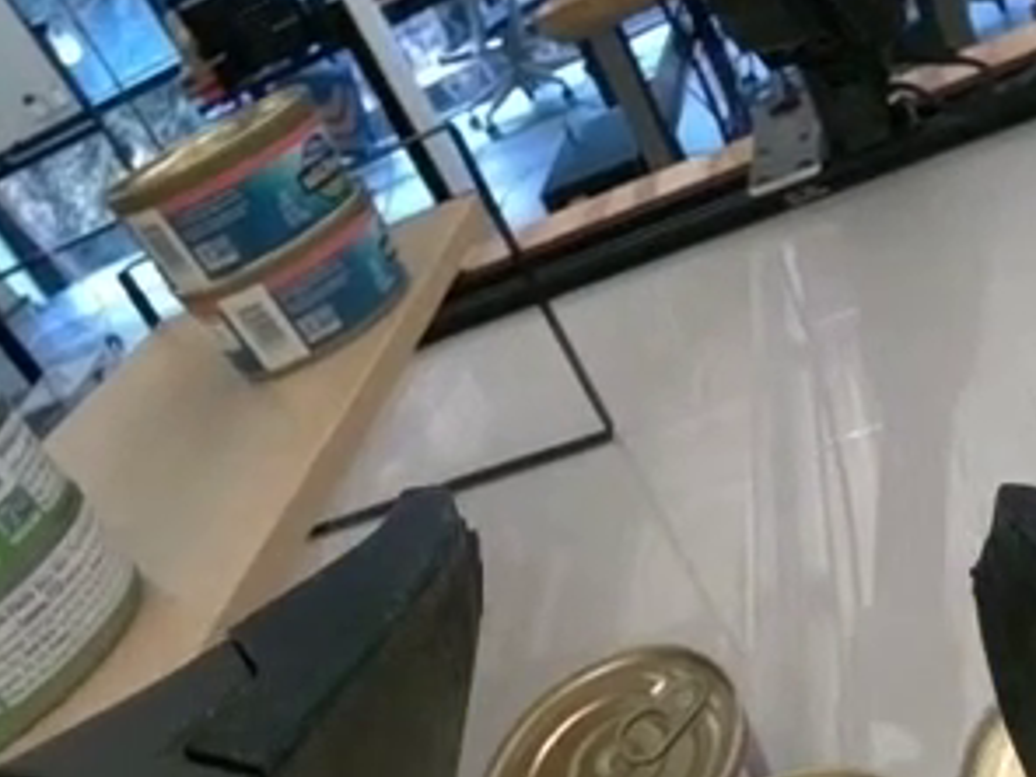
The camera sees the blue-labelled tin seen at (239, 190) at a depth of 0.40 m.
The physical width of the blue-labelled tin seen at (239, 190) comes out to 0.05 m.
